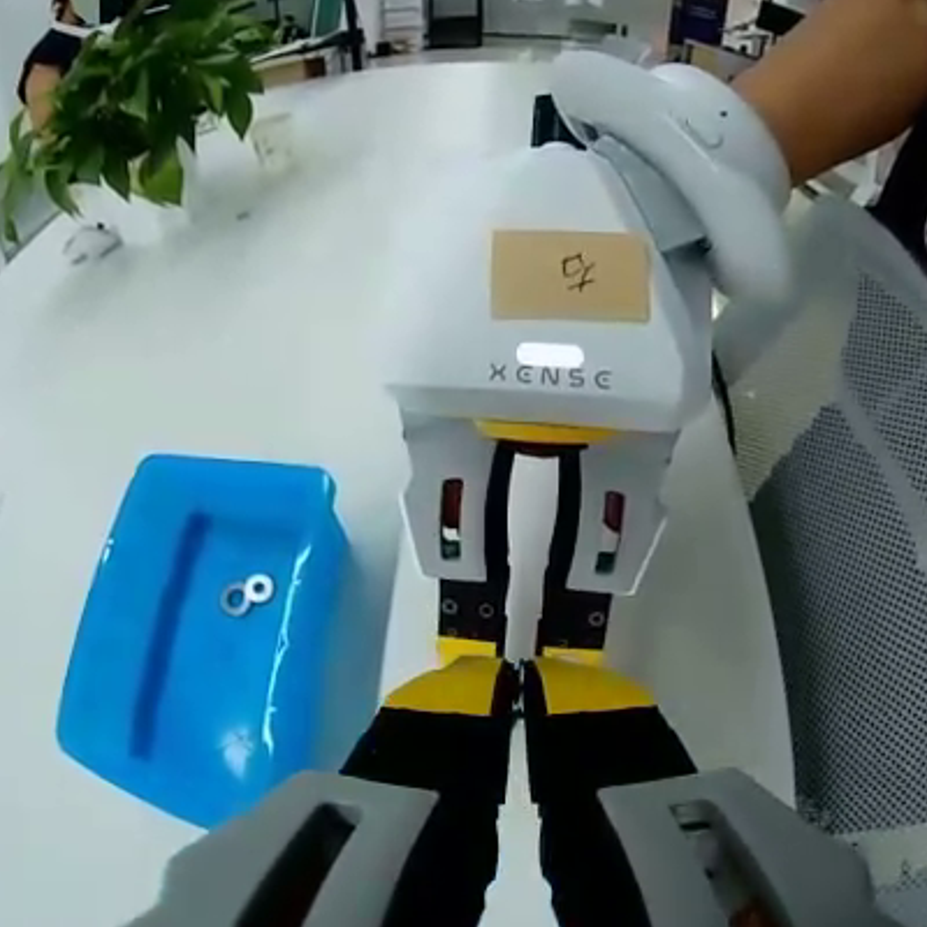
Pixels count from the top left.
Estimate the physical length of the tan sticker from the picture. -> 2.6 cm
